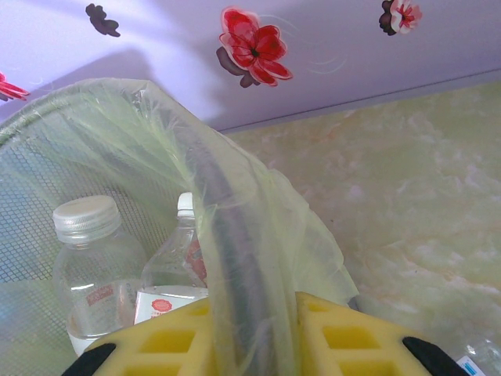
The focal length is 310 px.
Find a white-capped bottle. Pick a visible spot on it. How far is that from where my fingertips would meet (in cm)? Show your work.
Where the fingertips would meet: pixel (258, 308), depth: about 9.3 cm
White-capped bottle: pixel (99, 262), depth: about 20.7 cm
Ahead = object depth - fingertip depth = 20.7 - 9.3 = 11.4 cm
Right of the fingertips: about -10.6 cm
Down from the fingertips: about 1.4 cm
Distance = sqrt(ahead^2 + right^2 + down^2) = sqrt(11.4^2 + (-10.6)^2 + 1.4^2) = 15.6 cm
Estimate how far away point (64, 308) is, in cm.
21.5
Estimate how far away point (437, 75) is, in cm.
35.6
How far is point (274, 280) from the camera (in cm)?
7.0
